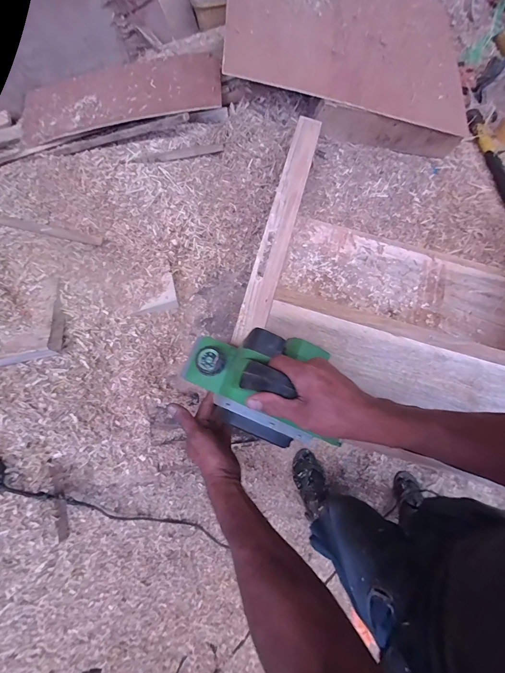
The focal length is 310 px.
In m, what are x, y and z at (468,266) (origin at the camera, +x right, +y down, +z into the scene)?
(0.485, -0.157, 0.701)

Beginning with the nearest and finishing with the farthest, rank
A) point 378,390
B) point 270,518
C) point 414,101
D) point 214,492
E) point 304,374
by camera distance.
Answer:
1. point 304,374
2. point 214,492
3. point 378,390
4. point 414,101
5. point 270,518

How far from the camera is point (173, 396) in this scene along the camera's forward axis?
0.62 meters

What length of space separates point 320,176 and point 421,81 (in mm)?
292

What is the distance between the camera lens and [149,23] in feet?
2.21

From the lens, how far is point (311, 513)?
1.20 m

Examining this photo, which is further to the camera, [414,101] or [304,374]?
[414,101]

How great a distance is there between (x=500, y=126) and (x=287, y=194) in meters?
0.69

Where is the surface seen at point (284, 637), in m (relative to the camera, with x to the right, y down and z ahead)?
(0.029, 0.268, 0.279)

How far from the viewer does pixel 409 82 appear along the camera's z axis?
67.8 cm

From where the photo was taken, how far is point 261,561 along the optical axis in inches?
13.34

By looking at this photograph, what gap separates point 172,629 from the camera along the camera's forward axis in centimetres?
95.2

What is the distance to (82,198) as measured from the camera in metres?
0.64

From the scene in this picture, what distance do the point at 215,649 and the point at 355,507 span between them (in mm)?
822

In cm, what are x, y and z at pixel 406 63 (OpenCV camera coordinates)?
(33.7, -59.7, 68.3)

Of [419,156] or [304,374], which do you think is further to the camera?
[419,156]

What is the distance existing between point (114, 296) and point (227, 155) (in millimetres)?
364

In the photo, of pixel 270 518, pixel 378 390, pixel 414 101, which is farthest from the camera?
pixel 270 518

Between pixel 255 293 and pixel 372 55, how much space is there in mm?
593

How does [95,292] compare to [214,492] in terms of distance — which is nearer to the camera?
[214,492]

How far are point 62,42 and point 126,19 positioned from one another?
0.493 ft

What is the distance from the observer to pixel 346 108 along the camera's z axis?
63.5 cm

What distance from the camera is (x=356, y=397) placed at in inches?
13.73
